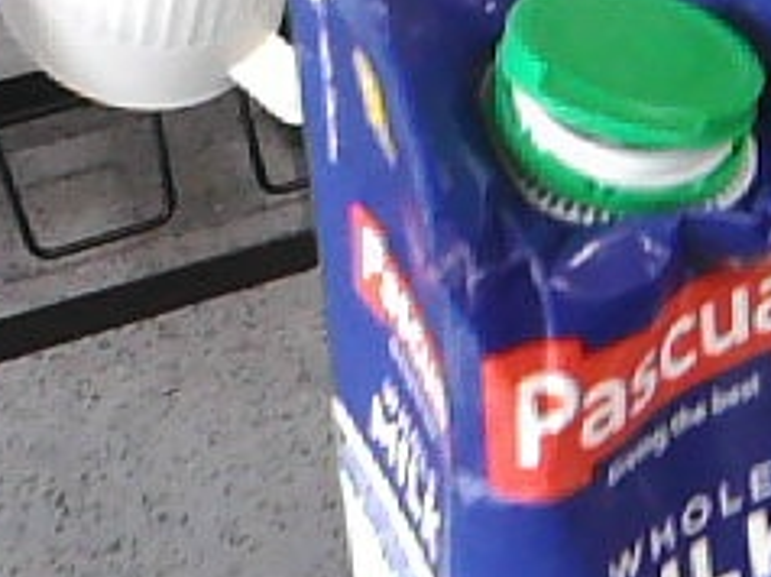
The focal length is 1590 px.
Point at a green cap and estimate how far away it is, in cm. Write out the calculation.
Position in the image: (623, 92)
Endpoints: (494, 98), (756, 98)
Apparent size = 756 - 494 = 262 px
Real size ≈ 3.0 cm
Depth = focal length · real size / apparent size = 1590 · 3.0 / 262 = 18.2 cm
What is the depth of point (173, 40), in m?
0.399
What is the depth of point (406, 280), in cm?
20.7
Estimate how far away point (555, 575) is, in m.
0.190
